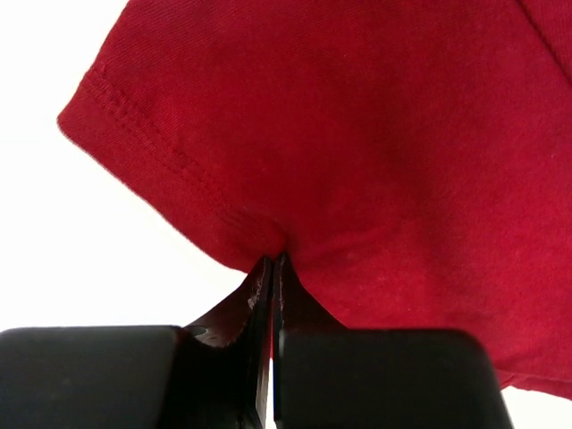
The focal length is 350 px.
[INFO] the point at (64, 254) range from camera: 6.0 in.
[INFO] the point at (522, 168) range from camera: 4.7 in.
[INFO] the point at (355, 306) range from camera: 6.0 in.
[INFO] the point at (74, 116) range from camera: 4.4 in.
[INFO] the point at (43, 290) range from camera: 6.5 in.
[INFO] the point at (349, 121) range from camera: 4.5 in.
